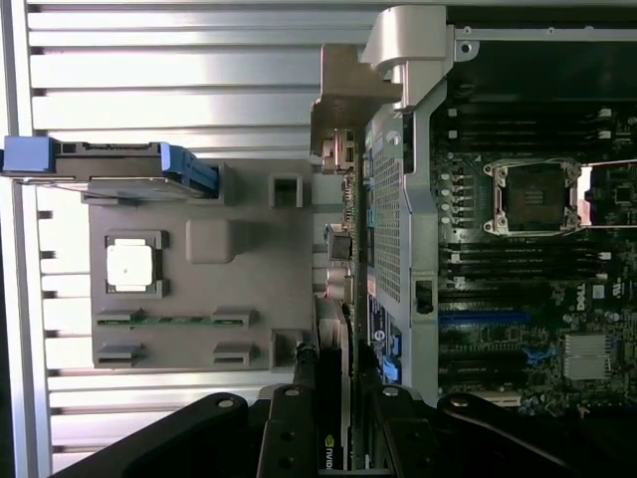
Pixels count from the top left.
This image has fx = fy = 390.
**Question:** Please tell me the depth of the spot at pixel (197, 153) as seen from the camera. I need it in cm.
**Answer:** 39.0

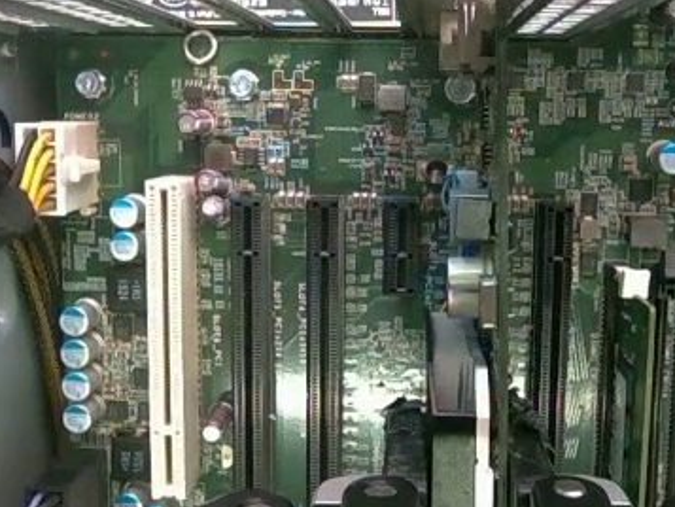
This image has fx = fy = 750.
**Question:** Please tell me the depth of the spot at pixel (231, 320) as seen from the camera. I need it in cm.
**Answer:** 21.2

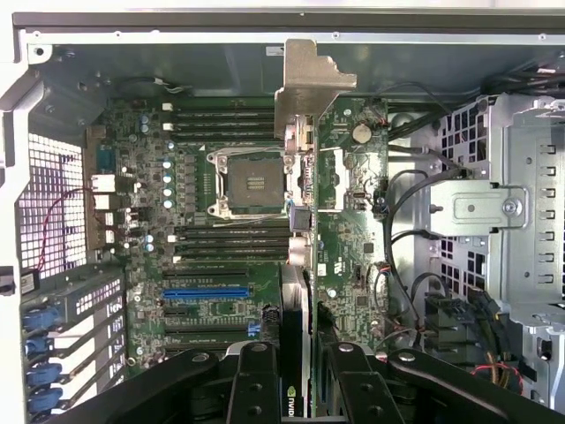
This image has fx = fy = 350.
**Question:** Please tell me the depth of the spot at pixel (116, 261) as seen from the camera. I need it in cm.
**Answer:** 36.8

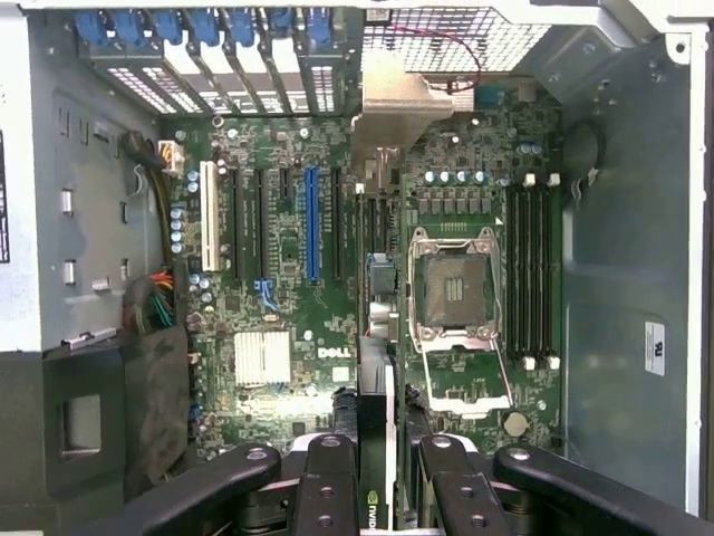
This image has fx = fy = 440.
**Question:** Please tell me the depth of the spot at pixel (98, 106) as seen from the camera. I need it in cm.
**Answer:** 26.7

